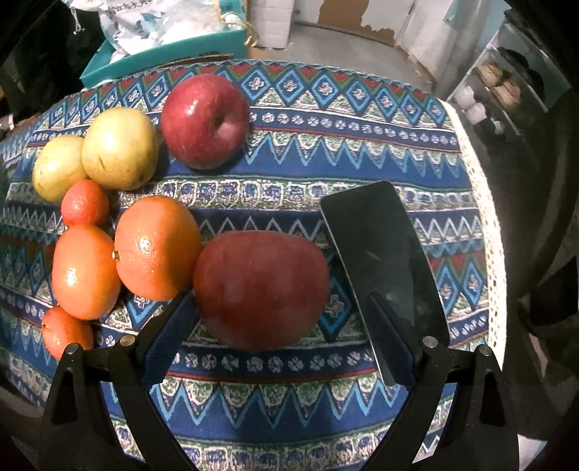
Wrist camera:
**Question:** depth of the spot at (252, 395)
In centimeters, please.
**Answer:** 12.2

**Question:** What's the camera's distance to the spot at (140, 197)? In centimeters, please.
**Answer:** 16.3

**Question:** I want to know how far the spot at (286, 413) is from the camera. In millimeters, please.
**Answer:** 118

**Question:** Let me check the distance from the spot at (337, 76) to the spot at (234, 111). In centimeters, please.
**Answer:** 13.8

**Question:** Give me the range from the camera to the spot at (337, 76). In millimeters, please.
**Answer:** 193

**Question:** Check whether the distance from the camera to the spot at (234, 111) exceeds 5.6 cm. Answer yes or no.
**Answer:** Yes

